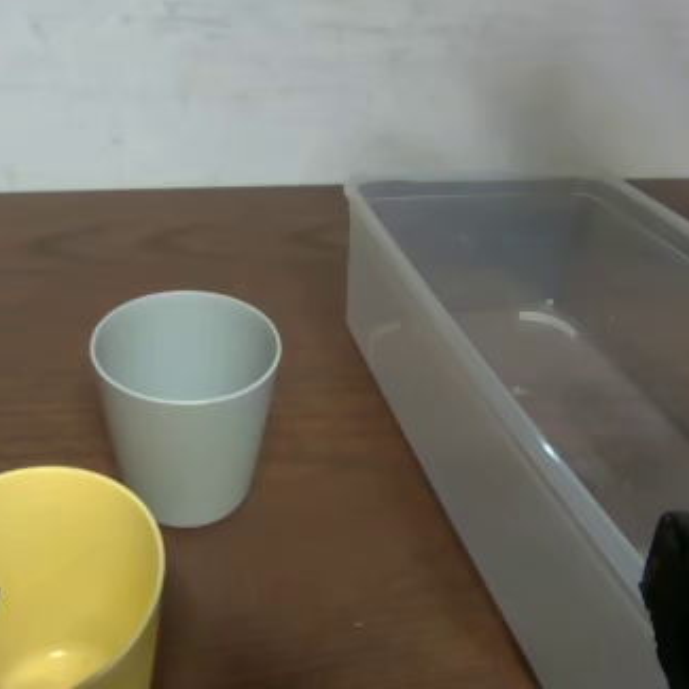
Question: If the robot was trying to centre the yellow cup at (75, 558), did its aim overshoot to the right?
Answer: yes

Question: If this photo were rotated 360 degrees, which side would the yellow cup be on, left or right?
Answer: left

